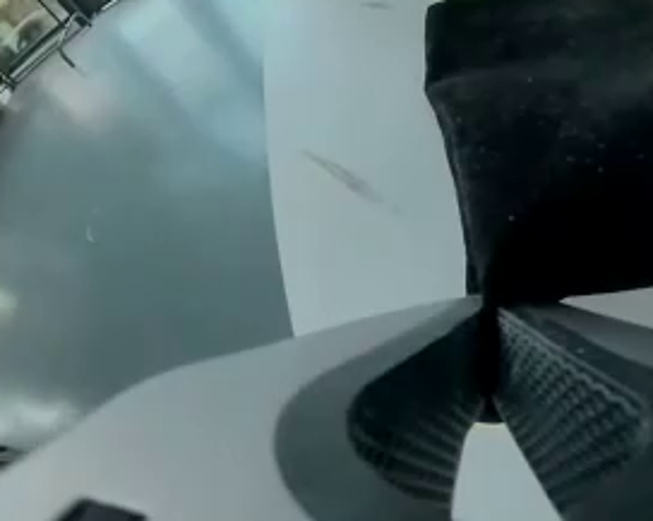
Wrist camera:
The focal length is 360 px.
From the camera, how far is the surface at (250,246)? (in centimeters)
around 123cm
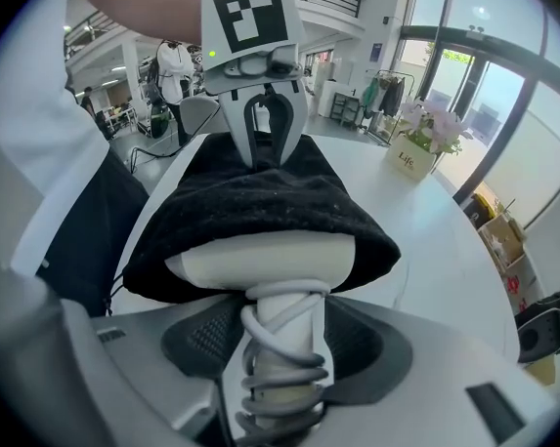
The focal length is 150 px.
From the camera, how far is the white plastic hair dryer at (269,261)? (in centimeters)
around 8cm
